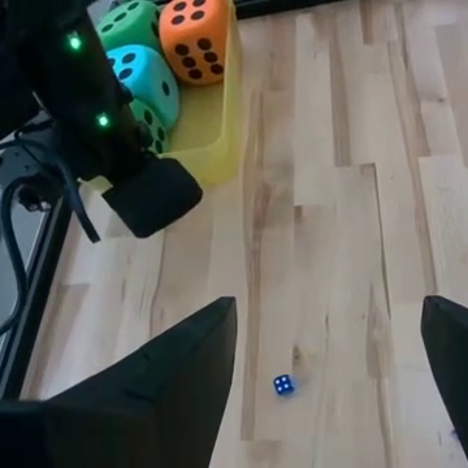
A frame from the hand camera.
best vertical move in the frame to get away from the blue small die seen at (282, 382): up
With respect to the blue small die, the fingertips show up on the right side of the frame.
